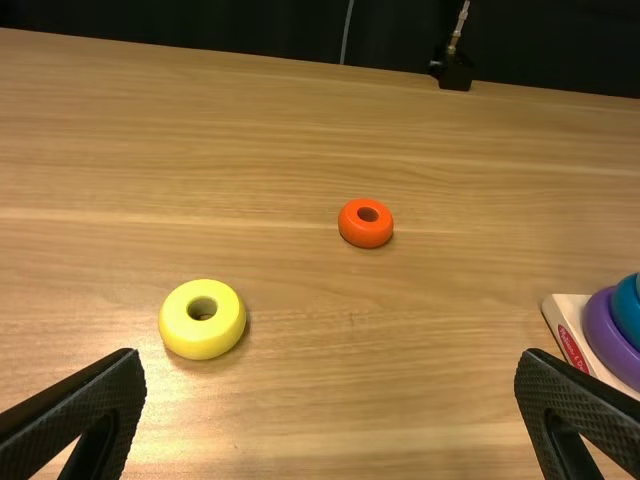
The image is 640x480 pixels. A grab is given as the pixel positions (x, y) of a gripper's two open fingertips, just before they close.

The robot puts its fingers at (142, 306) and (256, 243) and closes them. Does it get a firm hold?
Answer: No

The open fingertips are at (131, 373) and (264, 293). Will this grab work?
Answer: Yes

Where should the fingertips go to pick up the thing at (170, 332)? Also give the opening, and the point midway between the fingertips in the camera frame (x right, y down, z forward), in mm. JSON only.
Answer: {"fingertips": [[140, 338], [262, 316]], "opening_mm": 70, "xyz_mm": [-70, 52, 230]}

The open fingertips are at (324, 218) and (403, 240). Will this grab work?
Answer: Yes

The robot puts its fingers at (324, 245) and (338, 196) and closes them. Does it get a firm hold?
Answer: No

